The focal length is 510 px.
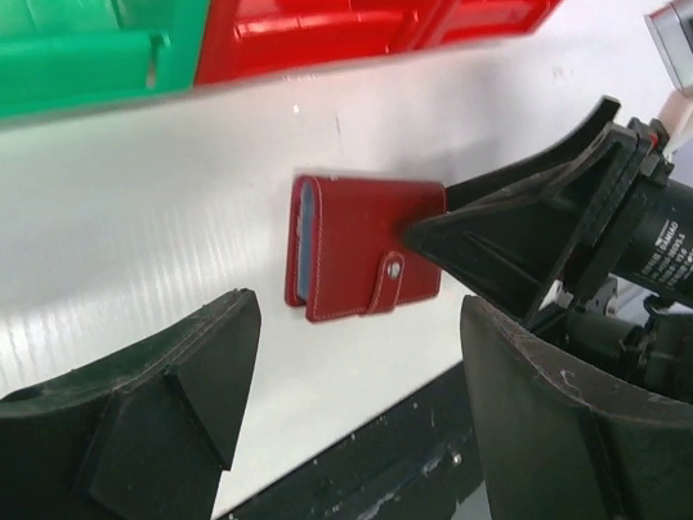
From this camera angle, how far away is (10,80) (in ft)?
0.492

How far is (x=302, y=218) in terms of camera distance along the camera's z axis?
0.866 ft

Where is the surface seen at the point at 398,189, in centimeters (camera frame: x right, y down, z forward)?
(3.0, -4.1, 29.0)

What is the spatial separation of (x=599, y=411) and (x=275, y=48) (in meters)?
0.181

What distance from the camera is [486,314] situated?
0.118 m

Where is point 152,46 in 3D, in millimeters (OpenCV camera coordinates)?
(-64, -71, 168)

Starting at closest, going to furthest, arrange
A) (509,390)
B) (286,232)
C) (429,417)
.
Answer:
(509,390)
(286,232)
(429,417)

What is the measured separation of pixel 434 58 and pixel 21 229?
0.243m

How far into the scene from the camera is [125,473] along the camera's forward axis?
0.074 m

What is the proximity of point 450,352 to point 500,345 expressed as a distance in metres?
0.287

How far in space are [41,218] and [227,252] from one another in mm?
79

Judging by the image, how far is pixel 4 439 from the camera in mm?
51

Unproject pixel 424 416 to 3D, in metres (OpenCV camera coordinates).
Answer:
(0.058, 0.115, 0.372)

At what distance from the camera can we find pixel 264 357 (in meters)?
0.274

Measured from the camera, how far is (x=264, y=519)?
0.965 feet

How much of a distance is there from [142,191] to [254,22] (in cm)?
8.6

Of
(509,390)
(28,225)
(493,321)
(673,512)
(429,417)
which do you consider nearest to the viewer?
(673,512)

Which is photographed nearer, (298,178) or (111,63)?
(111,63)

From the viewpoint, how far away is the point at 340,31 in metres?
0.214

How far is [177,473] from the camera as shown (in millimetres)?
93

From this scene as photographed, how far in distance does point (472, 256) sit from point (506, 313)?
34 mm

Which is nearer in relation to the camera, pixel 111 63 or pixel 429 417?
pixel 111 63

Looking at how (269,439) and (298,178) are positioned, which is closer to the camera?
(298,178)
